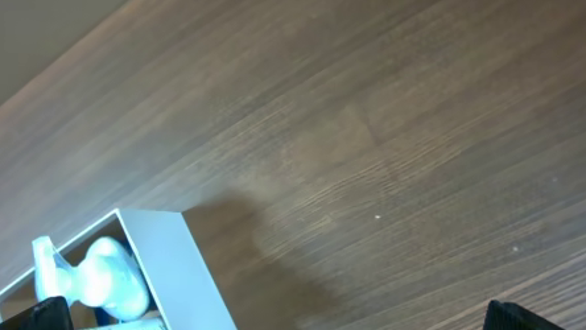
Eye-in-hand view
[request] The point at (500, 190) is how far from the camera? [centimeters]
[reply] 38.0cm
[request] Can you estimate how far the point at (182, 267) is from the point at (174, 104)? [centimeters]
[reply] 19.4cm
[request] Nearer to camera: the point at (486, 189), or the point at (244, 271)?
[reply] the point at (486, 189)
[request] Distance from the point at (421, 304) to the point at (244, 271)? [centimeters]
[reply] 17.7cm
